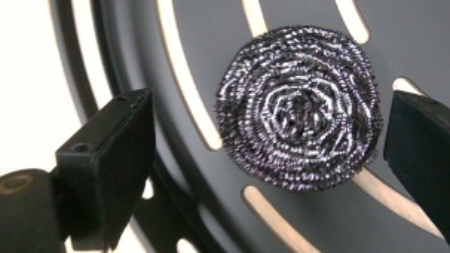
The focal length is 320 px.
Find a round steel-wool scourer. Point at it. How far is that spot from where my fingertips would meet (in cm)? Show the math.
Where the fingertips would meet: at (263, 108), depth ≈ 11.2 cm
Round steel-wool scourer: at (297, 106), depth ≈ 10.5 cm
Ahead = object depth - fingertip depth = 10.5 - 11.2 = -0.7 cm
Right of the fingertips ≈ 1.0 cm
Down from the fingertips ≈ -0.1 cm
Distance = sqrt(ahead^2 + right^2 + down^2) = sqrt((-0.7)^2 + 1.0^2 + (-0.1)^2) = 1.2 cm
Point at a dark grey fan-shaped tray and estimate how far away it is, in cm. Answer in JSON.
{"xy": [183, 15], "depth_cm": 15.1}
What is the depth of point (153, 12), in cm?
15.3
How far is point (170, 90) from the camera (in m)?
0.15
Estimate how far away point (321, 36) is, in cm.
10.8
